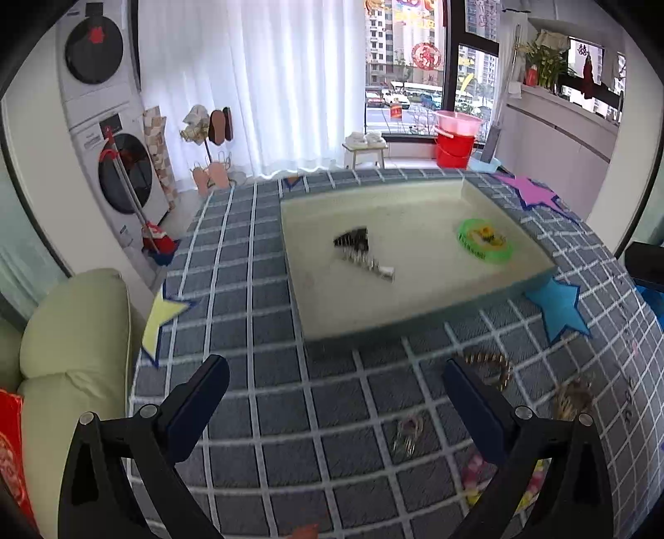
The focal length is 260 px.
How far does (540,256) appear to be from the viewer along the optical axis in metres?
0.237

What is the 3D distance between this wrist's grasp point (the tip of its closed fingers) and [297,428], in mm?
80

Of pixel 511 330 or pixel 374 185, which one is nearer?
pixel 511 330

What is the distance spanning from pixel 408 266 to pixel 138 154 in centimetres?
171.8

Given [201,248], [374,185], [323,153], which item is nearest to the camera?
[201,248]

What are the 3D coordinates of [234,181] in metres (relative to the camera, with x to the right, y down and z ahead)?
(-0.745, -0.755, 1.692)

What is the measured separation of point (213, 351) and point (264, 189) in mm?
293

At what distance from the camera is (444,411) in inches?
6.35

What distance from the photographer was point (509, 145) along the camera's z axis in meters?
1.514

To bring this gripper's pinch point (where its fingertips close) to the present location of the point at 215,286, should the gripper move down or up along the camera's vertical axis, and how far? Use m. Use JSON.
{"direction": "up", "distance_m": 0.031}

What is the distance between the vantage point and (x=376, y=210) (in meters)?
0.333

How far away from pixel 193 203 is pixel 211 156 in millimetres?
374

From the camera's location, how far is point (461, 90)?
1463 millimetres

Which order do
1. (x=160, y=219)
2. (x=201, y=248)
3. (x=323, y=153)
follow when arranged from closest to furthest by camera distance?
(x=201, y=248), (x=160, y=219), (x=323, y=153)

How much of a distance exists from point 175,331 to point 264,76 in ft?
5.697

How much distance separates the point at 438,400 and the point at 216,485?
17.8 centimetres

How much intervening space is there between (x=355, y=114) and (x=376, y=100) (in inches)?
10.58

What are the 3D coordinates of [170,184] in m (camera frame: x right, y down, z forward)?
(-1.180, -0.714, 1.468)

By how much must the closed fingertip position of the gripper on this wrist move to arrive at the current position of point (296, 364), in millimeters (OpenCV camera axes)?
(-30, 30, 66)

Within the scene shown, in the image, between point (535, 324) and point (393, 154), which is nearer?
point (535, 324)

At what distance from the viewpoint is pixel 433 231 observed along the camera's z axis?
0.298 m

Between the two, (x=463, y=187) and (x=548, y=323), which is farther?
(x=463, y=187)

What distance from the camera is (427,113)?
1.664m

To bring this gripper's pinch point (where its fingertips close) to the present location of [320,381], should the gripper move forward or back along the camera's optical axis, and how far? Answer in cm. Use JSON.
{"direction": "forward", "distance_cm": 5.5}

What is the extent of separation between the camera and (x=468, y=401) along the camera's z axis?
78 mm

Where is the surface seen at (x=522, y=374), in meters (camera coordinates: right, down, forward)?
(0.164, 0.080, 0.170)

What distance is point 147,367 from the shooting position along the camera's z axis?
19.1cm
